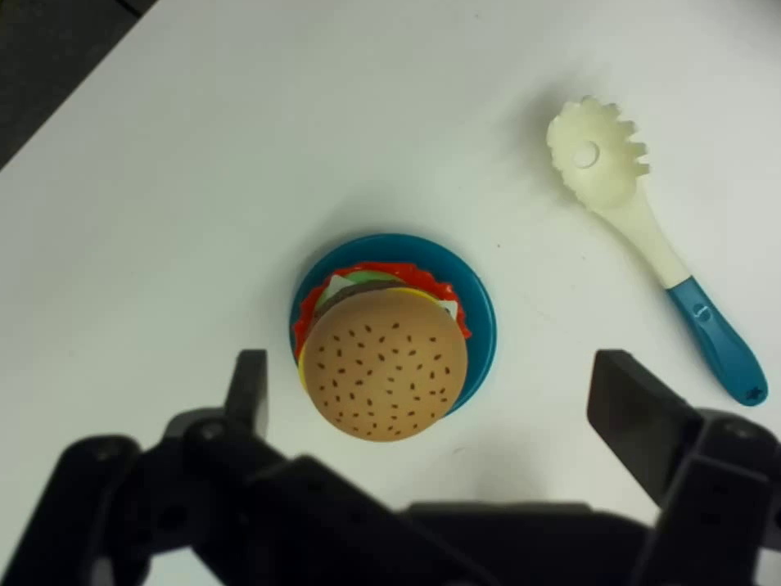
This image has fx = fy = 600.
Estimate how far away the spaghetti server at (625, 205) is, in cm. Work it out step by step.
Real size ~ 14.9 cm
Edge pixels: (570, 101), (723, 388)
Size in the image = sqrt((723 - 570)**2 + (388 - 101)**2) = 325 px
Distance from the camera = focal length * real size / size in the image = 600 * 14.9 / 325 = 27.5 cm
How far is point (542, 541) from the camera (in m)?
0.089
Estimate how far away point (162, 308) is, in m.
0.318
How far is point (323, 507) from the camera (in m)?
0.088
